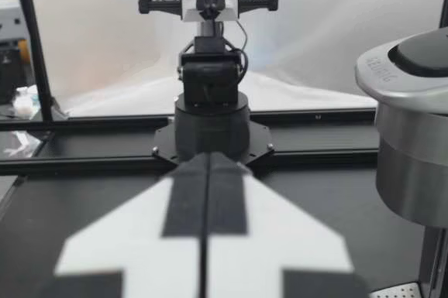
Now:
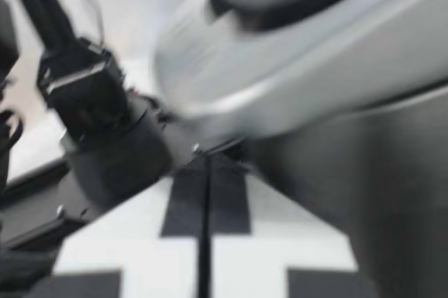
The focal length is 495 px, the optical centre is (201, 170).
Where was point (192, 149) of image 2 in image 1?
[268, 145]
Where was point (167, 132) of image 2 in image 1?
[250, 126]
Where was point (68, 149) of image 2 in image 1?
[182, 109]
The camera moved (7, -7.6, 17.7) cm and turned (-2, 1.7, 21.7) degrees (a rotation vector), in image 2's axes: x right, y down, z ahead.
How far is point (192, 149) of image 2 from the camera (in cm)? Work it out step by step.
Match in image 1: (268, 145)
Lens distortion: small
Corrected for the turn = (268, 145) rotated by (2, -1.7, -21.7) degrees = (236, 108)
Parallax in x = 236 - 192 = 44 px
Pixels from centre = 236 - 201 = 35 px
Depth = (focal length × move right - pixels from centre × move ahead) / parallax = (495 × 7 - 35 × 17.7) / 44 = (3465 - 619.5) / 44 = 2845.5 / 44 = 64.7 cm
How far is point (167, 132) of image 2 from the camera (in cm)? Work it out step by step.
Match in image 1: (250, 126)
Lens distortion: small
Corrected for the turn = (250, 126) rotated by (2, -1.7, -21.7) degrees = (213, 97)
Parallax in x = 213 - 167 = 46 px
Pixels from centre = 213 - 201 = 12 px
Depth = (focal length × move right - pixels from centre × move ahead) / parallax = (495 × 7 - 12 × 17.7) / 46 = (3465 - 212.4) / 46 = 3252.6 / 46 = 70.7 cm
